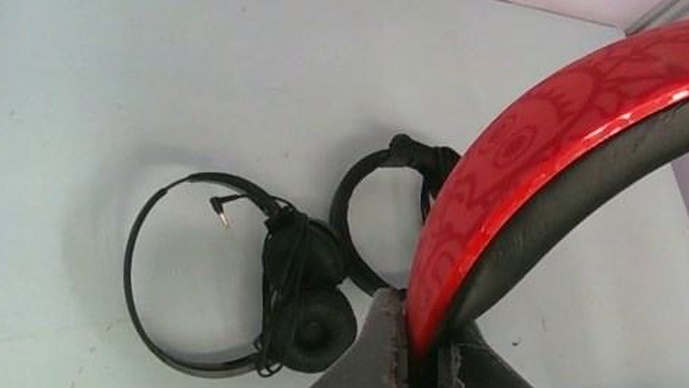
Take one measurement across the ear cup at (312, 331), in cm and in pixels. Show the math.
Physical size ≈ 6.5 cm
Edge pixels: (312, 291), (312, 372)
Apparent size = 372 - 291 = 81 px
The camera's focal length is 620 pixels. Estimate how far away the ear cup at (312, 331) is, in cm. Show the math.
Distance from the camera = focal length · physical size / apparent size = 620 · 6.5 / 81 = 49.8 cm
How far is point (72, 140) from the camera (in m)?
0.484
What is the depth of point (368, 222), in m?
0.593
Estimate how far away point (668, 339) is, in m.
0.761
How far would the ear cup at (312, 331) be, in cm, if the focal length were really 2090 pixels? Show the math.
Distance from the camera = focal length · physical size / apparent size = 2090 · 6.5 / 81 = 167.7 cm
